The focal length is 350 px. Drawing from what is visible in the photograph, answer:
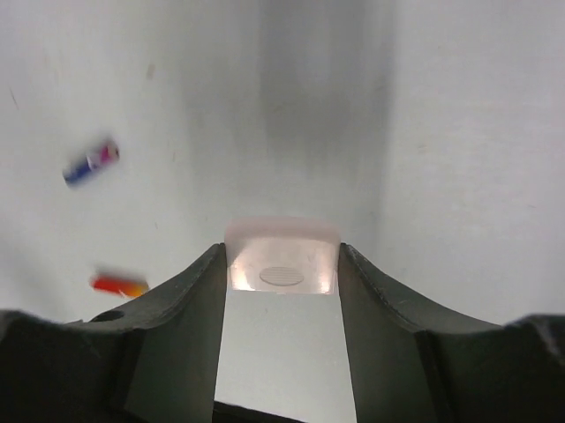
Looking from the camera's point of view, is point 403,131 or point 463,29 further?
point 403,131

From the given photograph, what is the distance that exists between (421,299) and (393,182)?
9.2 cm

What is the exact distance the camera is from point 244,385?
10.35 inches

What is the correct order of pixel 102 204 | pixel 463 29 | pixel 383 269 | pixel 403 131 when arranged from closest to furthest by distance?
pixel 463 29 → pixel 403 131 → pixel 383 269 → pixel 102 204

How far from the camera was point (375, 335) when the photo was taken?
0.090 metres

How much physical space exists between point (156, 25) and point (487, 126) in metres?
0.166

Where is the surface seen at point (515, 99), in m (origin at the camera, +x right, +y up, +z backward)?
(0.096, 0.048, -0.143)

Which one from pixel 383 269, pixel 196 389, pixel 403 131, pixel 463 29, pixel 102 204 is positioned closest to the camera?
pixel 196 389

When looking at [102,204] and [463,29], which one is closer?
[463,29]

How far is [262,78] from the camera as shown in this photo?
0.556 ft

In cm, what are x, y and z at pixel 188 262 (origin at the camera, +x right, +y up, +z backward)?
(-6.5, -3.2, -22.9)

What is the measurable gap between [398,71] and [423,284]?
4.35 inches

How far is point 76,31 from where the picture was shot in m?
0.187

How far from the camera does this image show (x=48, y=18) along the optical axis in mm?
189

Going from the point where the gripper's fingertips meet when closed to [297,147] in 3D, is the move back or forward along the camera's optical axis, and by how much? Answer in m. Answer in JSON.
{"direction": "forward", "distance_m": 0.029}

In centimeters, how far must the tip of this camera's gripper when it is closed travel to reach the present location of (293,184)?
5.0

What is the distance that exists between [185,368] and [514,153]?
156mm

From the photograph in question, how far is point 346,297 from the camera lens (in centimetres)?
13.2

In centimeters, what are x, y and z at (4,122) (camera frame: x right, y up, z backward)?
(-18.7, 6.0, -22.6)

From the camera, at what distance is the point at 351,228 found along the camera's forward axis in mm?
187

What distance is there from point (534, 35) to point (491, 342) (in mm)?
143

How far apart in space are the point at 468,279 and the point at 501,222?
0.116 ft

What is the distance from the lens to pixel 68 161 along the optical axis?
0.736 ft

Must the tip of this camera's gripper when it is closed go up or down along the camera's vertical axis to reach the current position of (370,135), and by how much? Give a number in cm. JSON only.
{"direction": "up", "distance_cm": 5.4}

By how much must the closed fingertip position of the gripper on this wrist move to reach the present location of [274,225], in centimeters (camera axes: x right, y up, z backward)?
(-0.4, 1.2, -0.2)

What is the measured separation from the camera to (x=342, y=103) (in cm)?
16.3

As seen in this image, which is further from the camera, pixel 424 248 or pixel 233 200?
pixel 233 200
